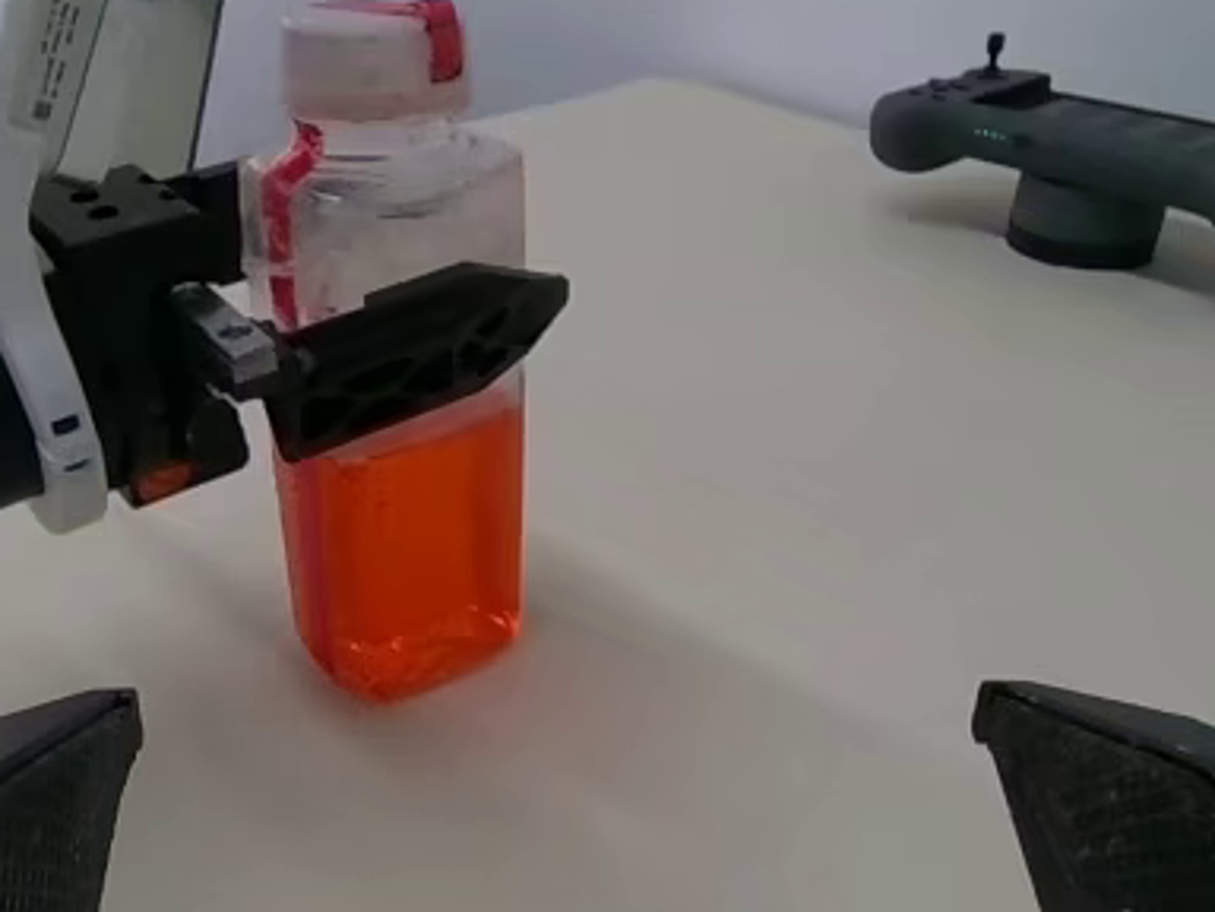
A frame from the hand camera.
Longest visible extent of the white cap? 3.7 centimeters
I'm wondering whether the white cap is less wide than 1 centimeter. no
